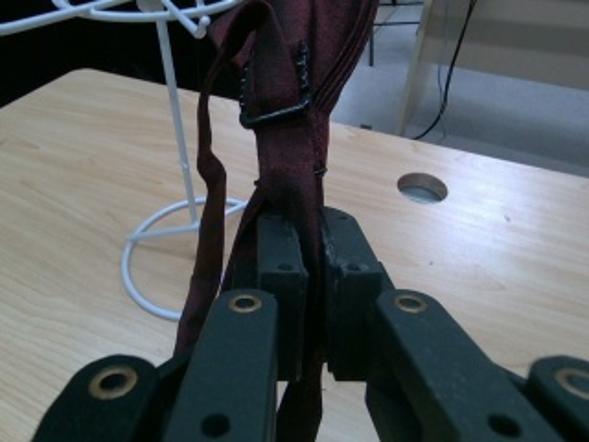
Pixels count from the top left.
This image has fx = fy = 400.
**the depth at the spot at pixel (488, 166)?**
43.4 centimetres.

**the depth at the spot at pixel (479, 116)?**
165.8 centimetres.

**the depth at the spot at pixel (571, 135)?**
156.9 centimetres.

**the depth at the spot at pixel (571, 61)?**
117.5 centimetres.

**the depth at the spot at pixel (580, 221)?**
37.5 centimetres.

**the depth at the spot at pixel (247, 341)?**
6.2 centimetres.

